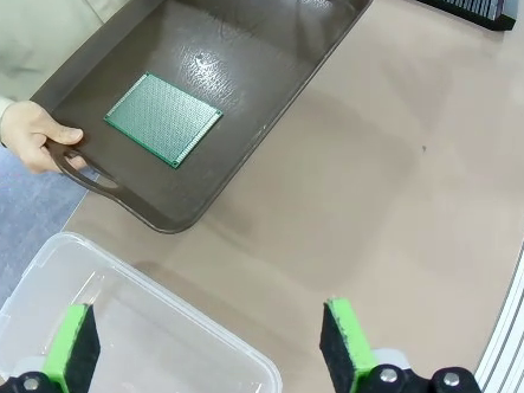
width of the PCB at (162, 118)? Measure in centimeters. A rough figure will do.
I'd say 8 centimeters.

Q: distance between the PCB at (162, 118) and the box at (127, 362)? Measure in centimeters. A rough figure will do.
31 centimeters

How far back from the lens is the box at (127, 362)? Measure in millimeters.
Close to 517 millimeters.

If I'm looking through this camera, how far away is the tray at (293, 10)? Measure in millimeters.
Estimated at 495 millimeters.

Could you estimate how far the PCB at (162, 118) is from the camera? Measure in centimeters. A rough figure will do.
47 centimeters from the camera.

